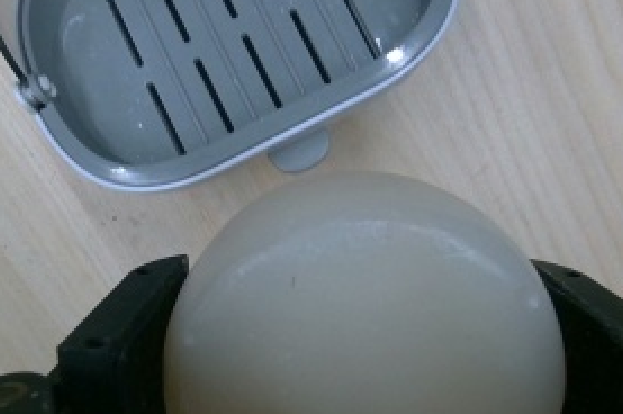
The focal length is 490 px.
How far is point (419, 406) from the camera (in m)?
0.074
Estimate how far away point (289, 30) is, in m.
0.167
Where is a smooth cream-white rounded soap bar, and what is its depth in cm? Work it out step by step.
Location: (365, 365)
Endpoints: (167, 351), (561, 351)
Size in pixels = 561 - 167 = 394 px
True size ~ 6.1 cm
Distance from the camera = focal length * true size / size in pixels = 490 * 6.1 / 394 = 7.6 cm
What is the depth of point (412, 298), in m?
0.070
